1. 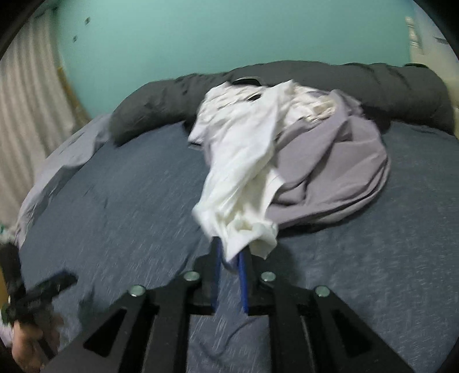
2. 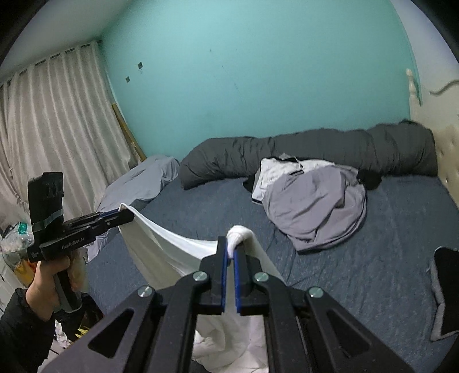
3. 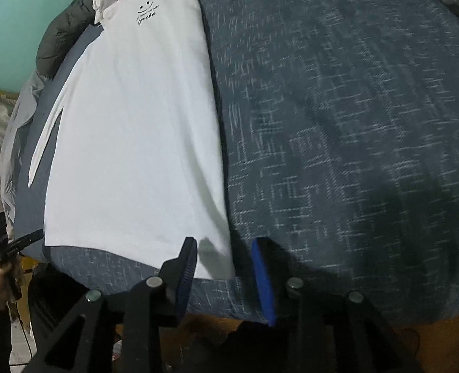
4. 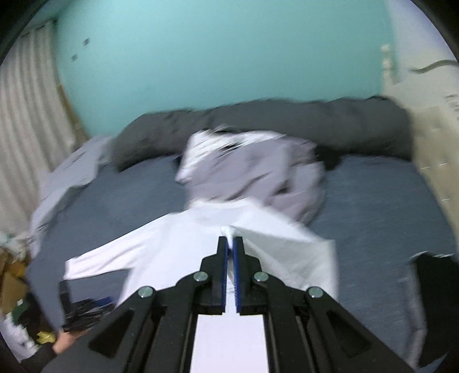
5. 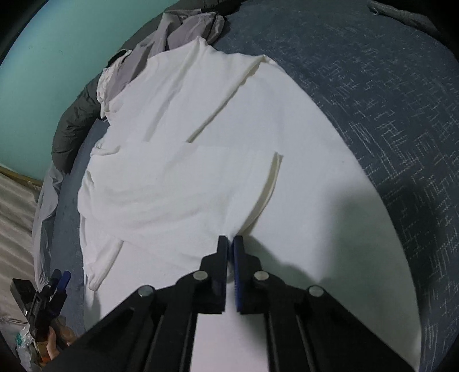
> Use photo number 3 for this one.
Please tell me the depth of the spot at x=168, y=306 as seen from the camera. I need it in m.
Around 0.065 m.
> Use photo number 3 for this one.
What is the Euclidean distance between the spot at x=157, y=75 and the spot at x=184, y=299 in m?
The distance is about 0.232 m.
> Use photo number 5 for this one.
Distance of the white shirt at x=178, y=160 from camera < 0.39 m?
yes
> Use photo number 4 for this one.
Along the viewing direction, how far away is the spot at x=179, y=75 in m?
The spot at x=179, y=75 sits about 0.907 m away.
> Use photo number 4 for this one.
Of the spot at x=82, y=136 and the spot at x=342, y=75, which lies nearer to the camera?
The spot at x=342, y=75 is closest.
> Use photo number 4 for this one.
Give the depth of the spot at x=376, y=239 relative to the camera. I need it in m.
It's roughly 0.352 m from the lens.
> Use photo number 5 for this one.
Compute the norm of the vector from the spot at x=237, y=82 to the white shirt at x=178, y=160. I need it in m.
Roughly 0.110 m in a straight line.
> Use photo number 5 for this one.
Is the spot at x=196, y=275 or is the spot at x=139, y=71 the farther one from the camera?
the spot at x=139, y=71
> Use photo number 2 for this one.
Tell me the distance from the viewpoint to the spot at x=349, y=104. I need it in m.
0.800 m or so.
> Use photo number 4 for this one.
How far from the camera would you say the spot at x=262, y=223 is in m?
About 0.462 m from the camera.
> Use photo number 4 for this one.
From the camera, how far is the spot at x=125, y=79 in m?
The spot at x=125, y=79 sits about 0.953 m away.
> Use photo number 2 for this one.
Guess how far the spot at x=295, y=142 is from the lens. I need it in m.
0.949 m.
